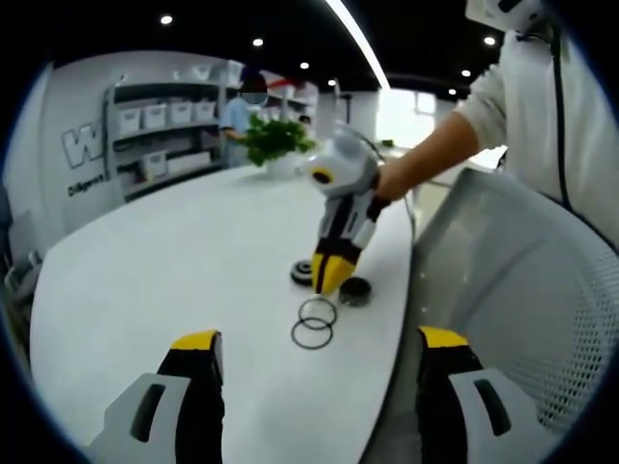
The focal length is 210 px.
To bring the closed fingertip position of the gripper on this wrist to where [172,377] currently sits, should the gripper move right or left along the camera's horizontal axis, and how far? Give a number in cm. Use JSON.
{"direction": "left", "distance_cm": 5.8}

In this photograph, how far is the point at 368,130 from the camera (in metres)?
4.573

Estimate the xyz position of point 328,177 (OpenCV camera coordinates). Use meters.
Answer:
(0.015, -0.069, 0.227)

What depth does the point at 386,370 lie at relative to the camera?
15.9 centimetres

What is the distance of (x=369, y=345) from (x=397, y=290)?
10.3 cm

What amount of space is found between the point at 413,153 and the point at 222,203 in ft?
1.812

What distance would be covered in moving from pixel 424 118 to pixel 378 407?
18.105ft

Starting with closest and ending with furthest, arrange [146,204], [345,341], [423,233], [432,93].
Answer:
[345,341] → [423,233] → [146,204] → [432,93]

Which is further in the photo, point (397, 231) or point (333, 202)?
point (397, 231)

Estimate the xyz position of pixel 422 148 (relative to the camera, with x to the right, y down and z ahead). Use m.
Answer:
(0.163, -0.136, 0.261)

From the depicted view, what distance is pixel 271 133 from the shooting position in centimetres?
80.9

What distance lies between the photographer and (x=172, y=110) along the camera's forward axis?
57.22 inches

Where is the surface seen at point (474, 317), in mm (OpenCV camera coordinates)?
(159, 80, 149)

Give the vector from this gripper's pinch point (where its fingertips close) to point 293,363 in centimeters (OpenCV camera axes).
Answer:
(-2.4, 6.2, 5.4)

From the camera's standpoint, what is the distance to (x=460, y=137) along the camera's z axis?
9.53 inches

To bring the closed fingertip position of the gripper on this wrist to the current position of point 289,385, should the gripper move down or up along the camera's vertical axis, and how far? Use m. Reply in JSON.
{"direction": "down", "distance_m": 0.073}

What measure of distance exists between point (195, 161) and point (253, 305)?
263.2 cm

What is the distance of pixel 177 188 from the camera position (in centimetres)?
87.6

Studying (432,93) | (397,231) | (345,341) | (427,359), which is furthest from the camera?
(432,93)

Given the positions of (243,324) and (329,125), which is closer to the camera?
(243,324)

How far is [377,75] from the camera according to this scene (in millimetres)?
3304

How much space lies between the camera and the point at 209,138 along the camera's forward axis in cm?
238.5

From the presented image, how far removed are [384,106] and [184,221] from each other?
17.627 feet

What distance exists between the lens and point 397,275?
294 millimetres

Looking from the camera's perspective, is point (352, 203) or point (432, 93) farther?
point (432, 93)

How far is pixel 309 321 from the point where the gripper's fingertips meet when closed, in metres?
0.110

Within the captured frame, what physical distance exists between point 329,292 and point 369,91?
224.13 inches
